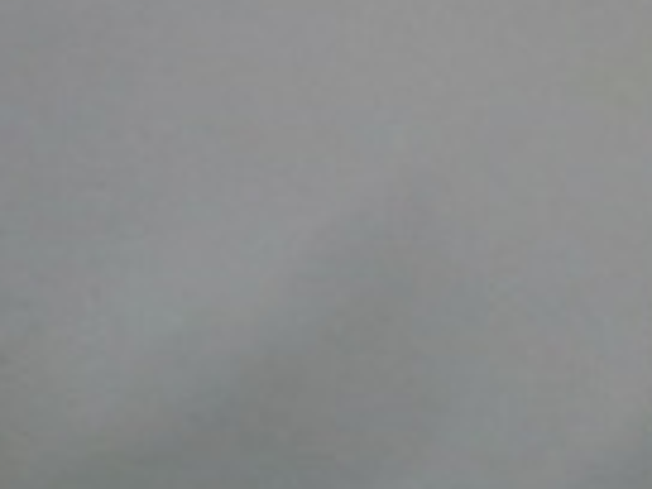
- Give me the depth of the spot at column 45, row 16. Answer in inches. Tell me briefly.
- The spot at column 45, row 16 sits 6.2 inches from the camera.
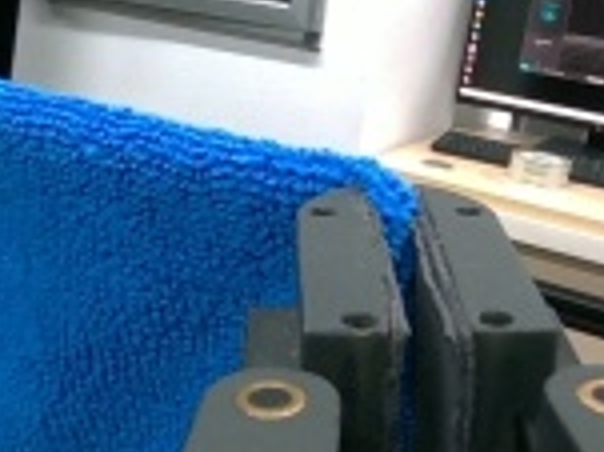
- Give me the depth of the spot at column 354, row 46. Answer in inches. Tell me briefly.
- The spot at column 354, row 46 sits 56.3 inches from the camera.
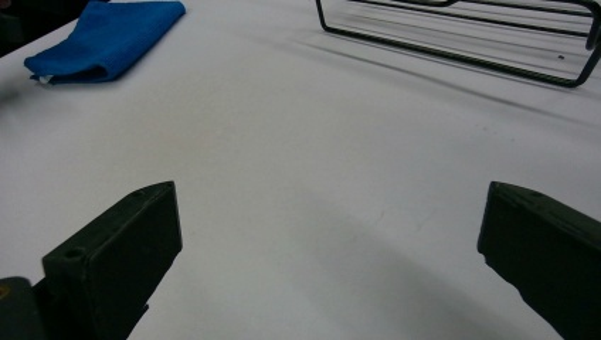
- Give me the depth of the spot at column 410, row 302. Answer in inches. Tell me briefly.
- The spot at column 410, row 302 sits 5.1 inches from the camera.
